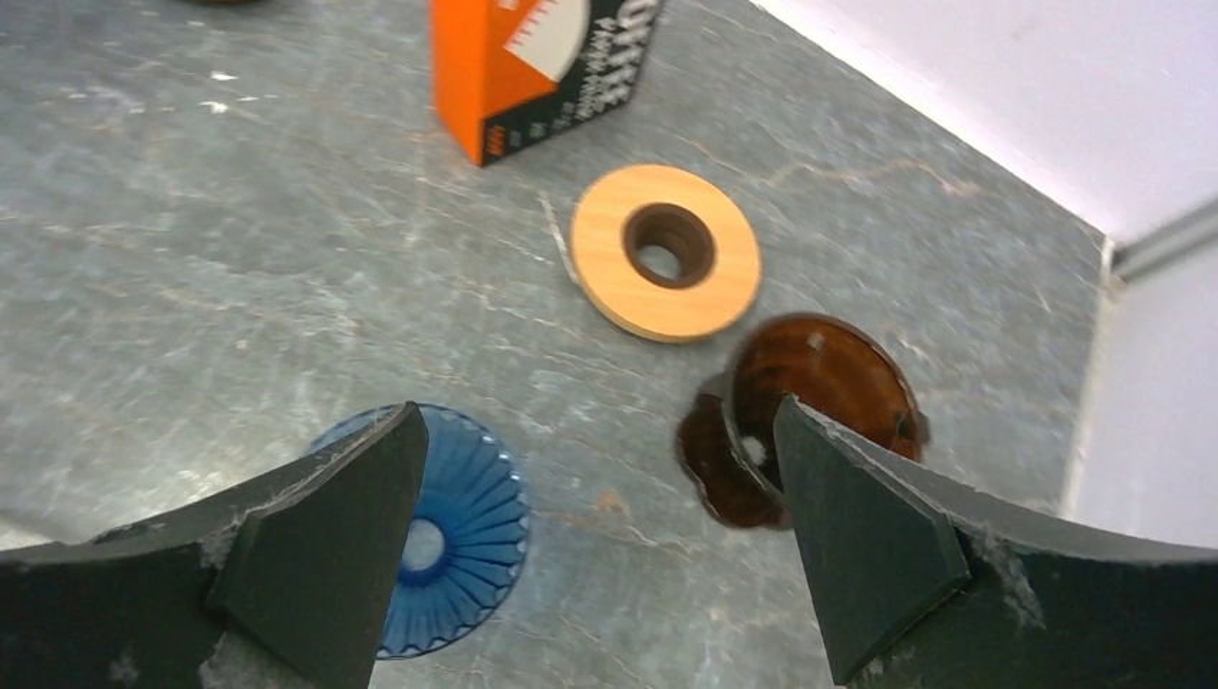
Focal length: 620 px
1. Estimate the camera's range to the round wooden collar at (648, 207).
about 0.386 meters
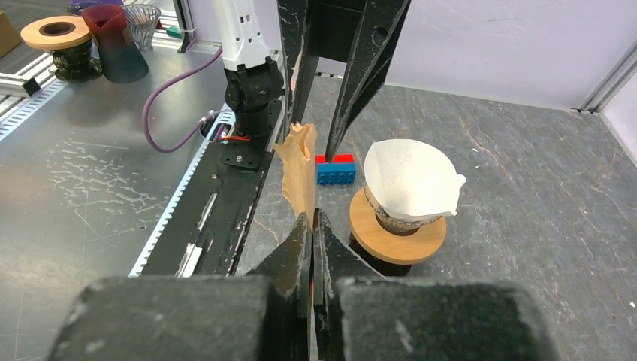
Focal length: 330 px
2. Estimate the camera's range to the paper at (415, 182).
about 0.352 meters
